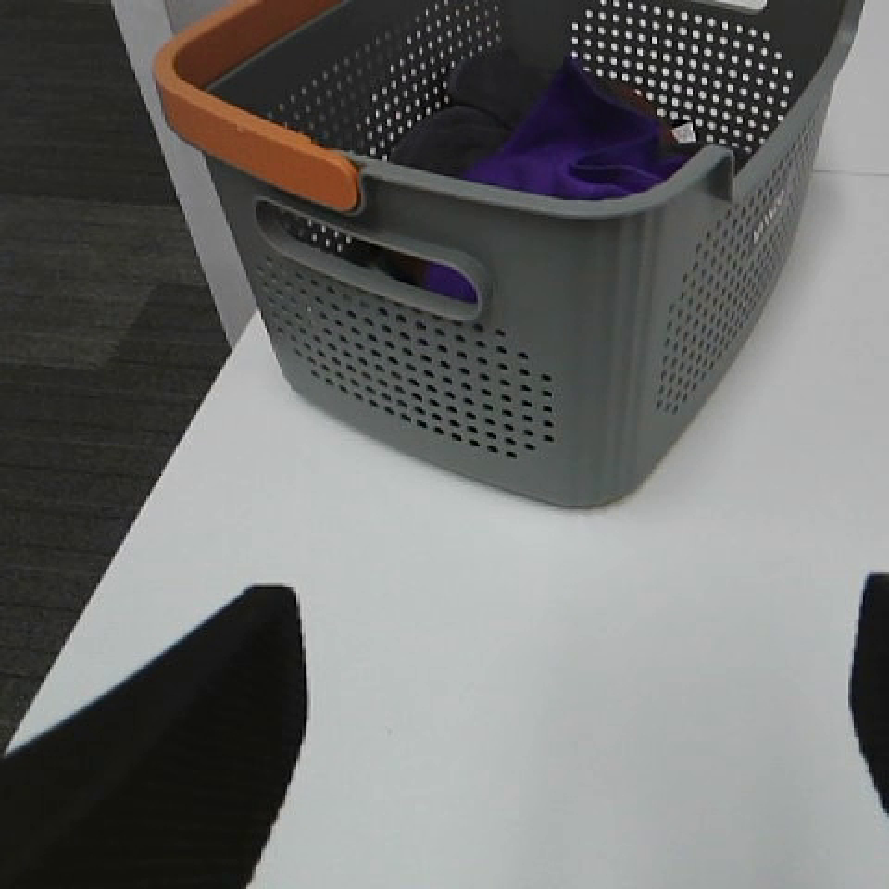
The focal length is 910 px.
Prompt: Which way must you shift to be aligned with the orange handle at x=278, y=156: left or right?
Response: The orange handle at x=278, y=156? left.

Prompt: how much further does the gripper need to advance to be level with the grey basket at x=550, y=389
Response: About 27.9 centimetres along the axis.

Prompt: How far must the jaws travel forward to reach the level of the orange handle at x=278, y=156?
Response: 27.4 centimetres from the fingertips.

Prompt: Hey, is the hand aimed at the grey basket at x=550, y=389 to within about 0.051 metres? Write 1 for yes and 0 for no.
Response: 0

